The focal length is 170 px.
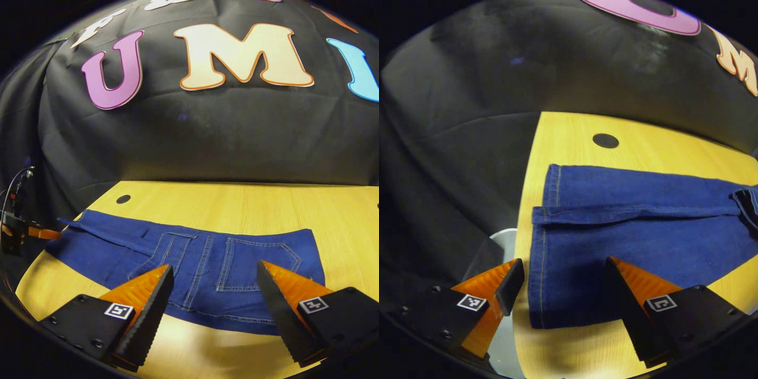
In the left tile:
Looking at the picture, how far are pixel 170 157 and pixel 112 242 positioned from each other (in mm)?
376

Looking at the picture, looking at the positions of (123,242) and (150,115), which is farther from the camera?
(150,115)

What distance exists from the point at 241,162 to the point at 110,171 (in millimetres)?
575

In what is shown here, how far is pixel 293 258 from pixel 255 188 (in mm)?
316

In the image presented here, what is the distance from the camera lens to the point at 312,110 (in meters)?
0.340

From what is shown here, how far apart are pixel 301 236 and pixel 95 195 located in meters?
0.985

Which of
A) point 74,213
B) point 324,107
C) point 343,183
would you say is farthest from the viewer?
point 74,213

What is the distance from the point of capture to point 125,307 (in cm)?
7.0

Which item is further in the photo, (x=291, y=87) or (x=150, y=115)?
(x=150, y=115)

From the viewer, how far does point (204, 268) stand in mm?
268

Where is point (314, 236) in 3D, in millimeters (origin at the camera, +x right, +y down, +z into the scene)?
(279, 120, 291)

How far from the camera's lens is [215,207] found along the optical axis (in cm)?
47.7

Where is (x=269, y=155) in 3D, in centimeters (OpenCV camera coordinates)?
(24.6, -12.1, 47.7)

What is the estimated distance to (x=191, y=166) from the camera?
0.596m

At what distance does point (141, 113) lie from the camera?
514mm

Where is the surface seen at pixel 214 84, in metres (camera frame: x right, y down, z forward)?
(0.057, -0.342, 0.395)

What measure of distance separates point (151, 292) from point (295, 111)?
54.0 centimetres

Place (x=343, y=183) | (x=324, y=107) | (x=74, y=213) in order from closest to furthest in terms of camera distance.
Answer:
1. (x=324, y=107)
2. (x=343, y=183)
3. (x=74, y=213)

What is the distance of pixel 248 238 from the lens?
0.325 meters

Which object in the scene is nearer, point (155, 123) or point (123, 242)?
point (123, 242)

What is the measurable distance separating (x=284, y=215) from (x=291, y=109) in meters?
0.341

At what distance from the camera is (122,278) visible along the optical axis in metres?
0.285

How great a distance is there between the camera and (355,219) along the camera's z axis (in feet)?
0.950
